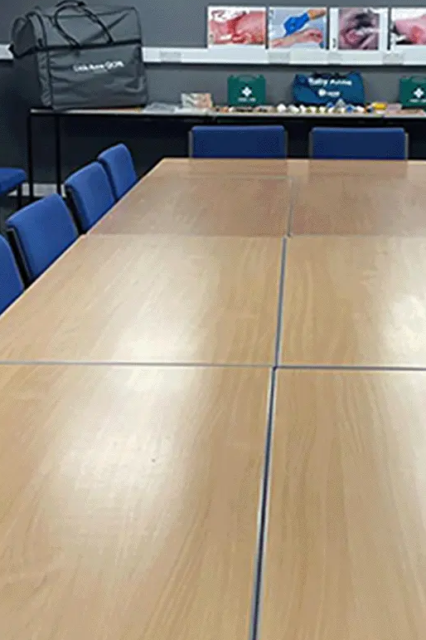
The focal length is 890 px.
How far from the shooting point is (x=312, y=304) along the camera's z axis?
2.41 m

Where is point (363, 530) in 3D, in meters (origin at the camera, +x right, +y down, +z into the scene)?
(0.23, 0.31, 1.37)

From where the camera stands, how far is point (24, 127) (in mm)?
7434

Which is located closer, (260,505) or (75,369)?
(260,505)

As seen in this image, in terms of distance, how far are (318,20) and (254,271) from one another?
4.91 metres

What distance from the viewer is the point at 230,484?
1504 mm

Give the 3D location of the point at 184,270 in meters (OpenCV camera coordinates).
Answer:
(-0.09, -0.15, 2.75)

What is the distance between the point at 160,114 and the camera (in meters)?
6.77

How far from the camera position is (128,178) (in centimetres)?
482

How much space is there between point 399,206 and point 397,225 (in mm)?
360

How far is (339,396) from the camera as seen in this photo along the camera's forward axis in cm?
183

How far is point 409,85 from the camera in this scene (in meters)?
6.91

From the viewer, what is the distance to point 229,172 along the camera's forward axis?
4425 mm

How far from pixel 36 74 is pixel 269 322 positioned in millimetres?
5027

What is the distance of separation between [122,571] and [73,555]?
8 centimetres

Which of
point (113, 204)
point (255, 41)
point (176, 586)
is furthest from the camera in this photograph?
point (255, 41)

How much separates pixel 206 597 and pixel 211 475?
0.32 metres

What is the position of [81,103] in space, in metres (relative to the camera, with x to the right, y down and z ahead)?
(-1.01, -1.66, 6.82)

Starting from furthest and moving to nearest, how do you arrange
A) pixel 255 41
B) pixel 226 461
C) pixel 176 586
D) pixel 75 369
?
1. pixel 255 41
2. pixel 75 369
3. pixel 226 461
4. pixel 176 586

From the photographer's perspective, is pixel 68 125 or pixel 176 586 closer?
pixel 176 586

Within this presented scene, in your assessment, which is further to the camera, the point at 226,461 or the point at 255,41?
the point at 255,41

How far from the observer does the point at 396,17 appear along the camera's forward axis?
694 cm

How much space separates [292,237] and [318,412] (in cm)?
144
